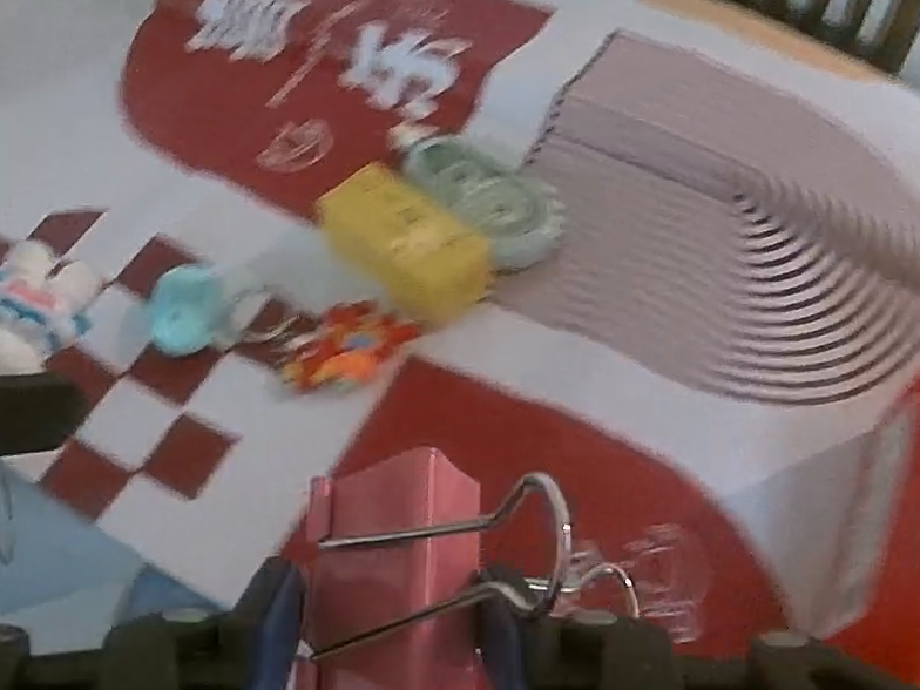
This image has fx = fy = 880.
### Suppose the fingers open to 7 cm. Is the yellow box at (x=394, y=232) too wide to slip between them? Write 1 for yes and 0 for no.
0

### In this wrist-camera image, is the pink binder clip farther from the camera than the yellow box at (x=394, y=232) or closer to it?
closer

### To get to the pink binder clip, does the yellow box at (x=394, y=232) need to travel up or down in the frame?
down

